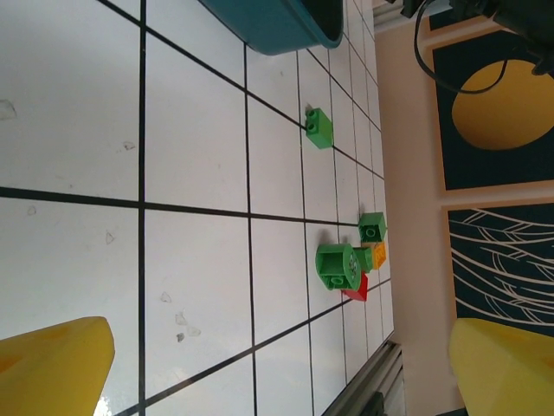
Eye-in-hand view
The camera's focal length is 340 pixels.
Q: Tell me the distance from the camera to pixel (422, 237). A rough figure will do.
A: about 695 mm
Q: Pixel (503, 292) is how far from the camera? A rough figure will do.
A: about 628 mm
Q: Pixel (168, 56) vs pixel (473, 285), which is nearer the lens?
A: pixel (168, 56)
Q: is pixel (213, 250) further away than 300 mm from cam
Yes or no?
A: no
Q: How far is pixel (318, 245) from me, looking through this camera? A rough figure will do.
A: about 376 mm
Q: What's the distance from my viewpoint to pixel (222, 273)? A rough figure will do.
A: about 231 mm
